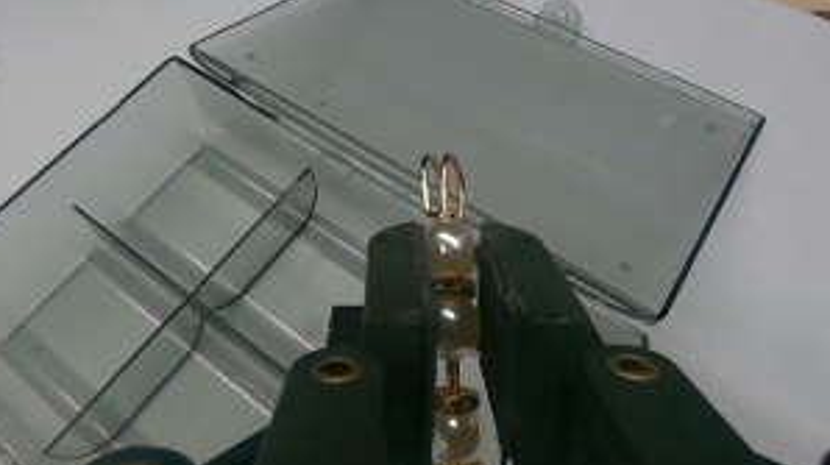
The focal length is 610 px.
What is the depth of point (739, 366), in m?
0.19
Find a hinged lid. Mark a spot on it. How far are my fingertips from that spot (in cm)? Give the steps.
Where the fingertips would meet: at (445, 274), depth ~ 11.2 cm
Hinged lid: at (396, 62), depth ~ 26.4 cm
Forward = object depth - fingertip depth = 26.4 - 11.2 = 15.2 cm
Right of the fingertips ~ -0.9 cm
Down from the fingertips ~ -8.3 cm
Distance = sqrt(forward**2 + right**2 + down**2) = sqrt(15.2**2 + (-0.9)**2 + (-8.3)**2) = 17.3 cm
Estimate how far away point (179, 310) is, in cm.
19.1
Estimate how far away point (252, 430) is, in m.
0.19
